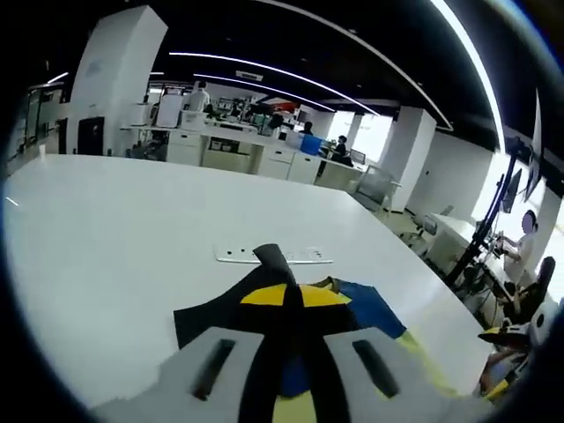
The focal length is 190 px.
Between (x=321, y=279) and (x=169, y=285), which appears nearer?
(x=169, y=285)

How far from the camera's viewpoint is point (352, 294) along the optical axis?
14.48 inches

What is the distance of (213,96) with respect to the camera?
502.6 centimetres

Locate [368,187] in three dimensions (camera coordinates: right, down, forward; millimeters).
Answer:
(1173, -305, 2614)

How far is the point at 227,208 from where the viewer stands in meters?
0.57

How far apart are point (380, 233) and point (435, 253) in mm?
2429

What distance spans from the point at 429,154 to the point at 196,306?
533.6cm

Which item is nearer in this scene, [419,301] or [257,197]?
[419,301]

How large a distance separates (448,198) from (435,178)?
634 millimetres

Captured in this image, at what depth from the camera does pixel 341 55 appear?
8.293 feet

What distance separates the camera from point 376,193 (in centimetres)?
252.0

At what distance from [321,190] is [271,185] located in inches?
11.74

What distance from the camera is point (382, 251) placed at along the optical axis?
1.927ft

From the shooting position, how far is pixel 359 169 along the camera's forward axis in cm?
274.4

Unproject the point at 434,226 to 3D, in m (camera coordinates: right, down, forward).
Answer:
(2.212, 0.296, 2.214)

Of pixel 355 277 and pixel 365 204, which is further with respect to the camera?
pixel 365 204

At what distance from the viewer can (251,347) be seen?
0.177ft
